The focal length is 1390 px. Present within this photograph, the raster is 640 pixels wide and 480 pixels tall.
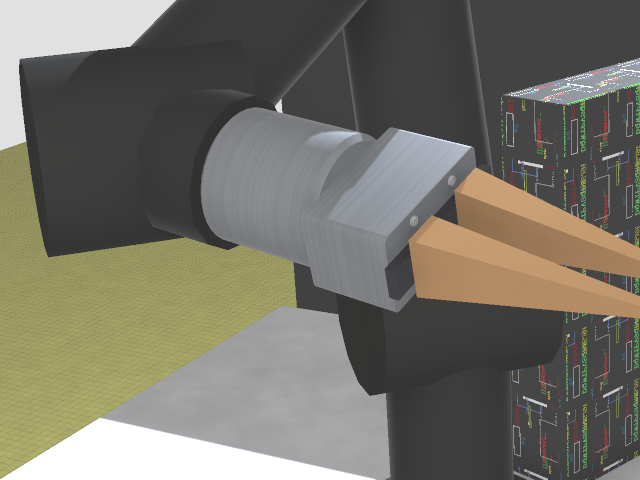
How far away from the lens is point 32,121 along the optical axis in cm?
70.3

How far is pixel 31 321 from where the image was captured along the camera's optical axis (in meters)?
4.135

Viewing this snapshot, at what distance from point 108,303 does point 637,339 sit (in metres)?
3.334

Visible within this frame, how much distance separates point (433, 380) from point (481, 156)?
141mm

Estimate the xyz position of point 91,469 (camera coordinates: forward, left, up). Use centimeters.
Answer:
(109.8, 18.1, -18.1)

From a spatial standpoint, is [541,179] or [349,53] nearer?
[349,53]

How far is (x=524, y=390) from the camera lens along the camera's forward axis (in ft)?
3.343

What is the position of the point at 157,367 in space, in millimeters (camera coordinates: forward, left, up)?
(3735, 437, -343)

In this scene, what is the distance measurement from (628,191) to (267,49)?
0.341 metres

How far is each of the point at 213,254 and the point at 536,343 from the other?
3809 millimetres

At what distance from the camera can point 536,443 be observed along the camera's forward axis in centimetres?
102.3

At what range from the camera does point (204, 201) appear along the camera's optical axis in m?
0.691

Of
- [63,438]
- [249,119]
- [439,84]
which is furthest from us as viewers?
[63,438]

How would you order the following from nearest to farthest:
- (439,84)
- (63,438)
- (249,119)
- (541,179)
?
1. (249,119)
2. (439,84)
3. (541,179)
4. (63,438)

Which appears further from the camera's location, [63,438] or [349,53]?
[63,438]

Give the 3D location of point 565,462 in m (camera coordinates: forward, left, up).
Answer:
(1.005, -0.178, -0.161)

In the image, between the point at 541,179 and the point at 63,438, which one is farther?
the point at 63,438

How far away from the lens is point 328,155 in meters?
0.657

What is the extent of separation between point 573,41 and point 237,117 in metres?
0.600

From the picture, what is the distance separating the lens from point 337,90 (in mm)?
1364

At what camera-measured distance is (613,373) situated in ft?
3.336

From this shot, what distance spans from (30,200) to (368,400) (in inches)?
173.29

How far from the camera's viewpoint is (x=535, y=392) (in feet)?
3.315
